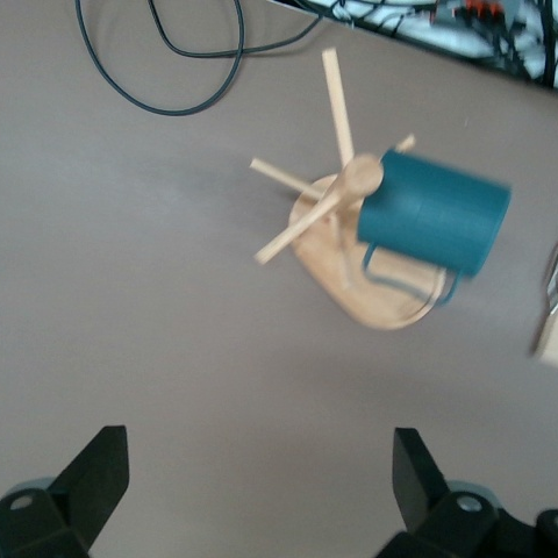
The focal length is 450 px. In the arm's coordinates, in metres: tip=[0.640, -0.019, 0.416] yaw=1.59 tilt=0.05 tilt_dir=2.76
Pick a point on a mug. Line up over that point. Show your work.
Mug: at (436, 214)
Where the gripper would land: (275, 318)
Error right in the picture ≈ 0.121 m
Error up in the picture ≈ 0.102 m
Picture right, in the arm's axes = (cos(yaw), sin(yaw)) = (cos(1.59), sin(1.59)) = (-0.019, 1.000)
Picture up, in the arm's axes = (-sin(yaw), cos(yaw)) = (-1.000, -0.019)
Move = error right × picture right + error up × picture up = 0.121 × (-0.019, 1.000) + 0.102 × (-1.000, -0.019) = (-0.104, 0.119) m
Goal = tip + move = (0.640, -0.019) + (-0.104, 0.119) = (0.536, 0.100) m
Length of the move = √((-0.104)² + 0.119²) = 0.158 m
Lined up before moving (within 0.02 m)? 0.158 ≥ 0.02, so no
